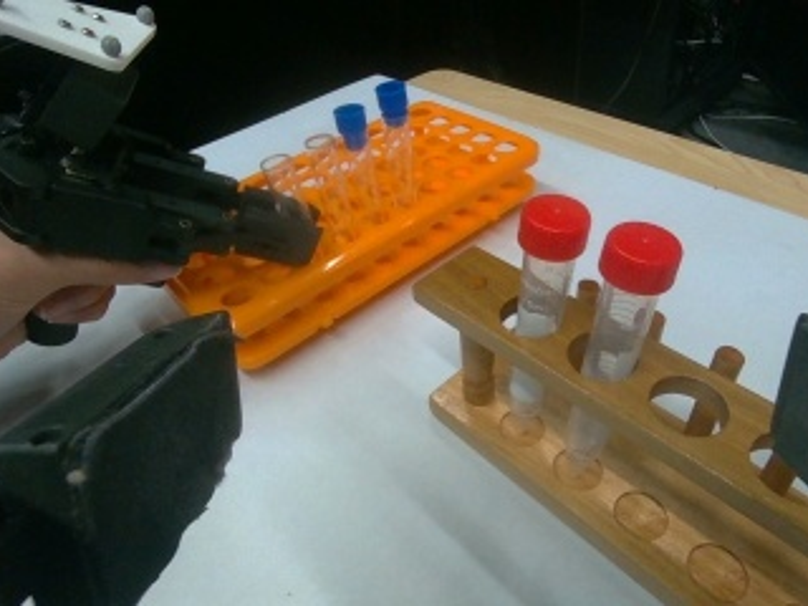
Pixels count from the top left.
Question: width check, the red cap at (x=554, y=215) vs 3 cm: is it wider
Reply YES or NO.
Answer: NO

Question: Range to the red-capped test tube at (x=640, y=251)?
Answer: 14.5 cm

